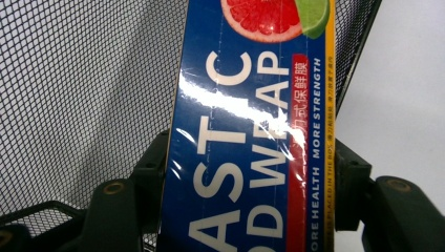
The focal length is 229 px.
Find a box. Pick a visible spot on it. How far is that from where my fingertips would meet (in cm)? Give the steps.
Where the fingertips would meet: pixel (240, 139), depth ≈ 11.2 cm
Box: pixel (247, 158), depth ≈ 6.6 cm
Forward = object depth − fingertip depth = 6.6 − 11.2 = -4.6 cm
Right of the fingertips ≈ -0.2 cm
Down from the fingertips ≈ 0.3 cm
Distance = √(forward² + right² + down²) = √((-4.6)² + (-0.2)² + 0.3²) = 4.6 cm
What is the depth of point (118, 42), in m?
0.205
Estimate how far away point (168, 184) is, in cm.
6.6
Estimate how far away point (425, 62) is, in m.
0.173
